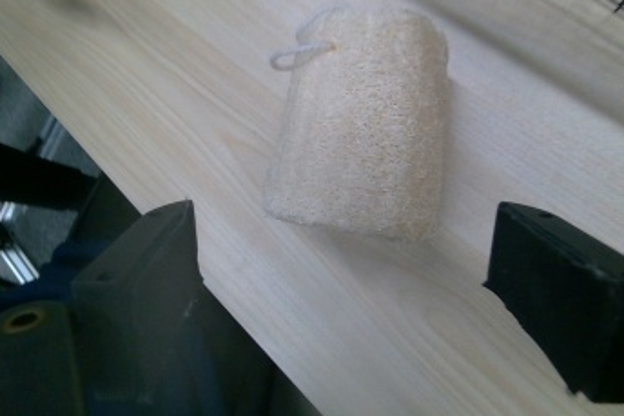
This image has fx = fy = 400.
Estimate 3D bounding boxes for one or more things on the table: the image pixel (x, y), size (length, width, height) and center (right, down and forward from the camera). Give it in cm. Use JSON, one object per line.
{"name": "beige loofah sponge", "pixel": [360, 151], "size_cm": [7.4, 5.4, 6.5], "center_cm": [2.5, -2.9, 15.4]}

